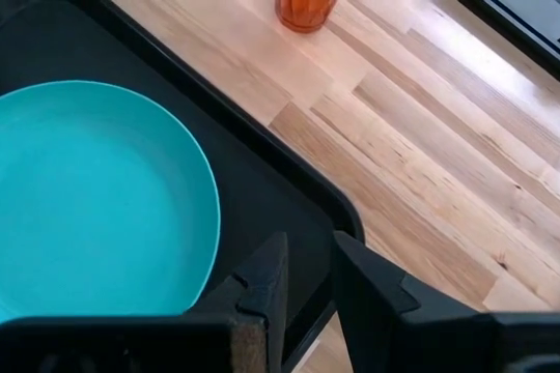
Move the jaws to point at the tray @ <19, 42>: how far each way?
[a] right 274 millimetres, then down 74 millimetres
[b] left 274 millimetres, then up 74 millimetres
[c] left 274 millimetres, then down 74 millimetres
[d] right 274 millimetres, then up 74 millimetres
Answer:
b
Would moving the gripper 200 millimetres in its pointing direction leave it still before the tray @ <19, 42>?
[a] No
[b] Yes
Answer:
b
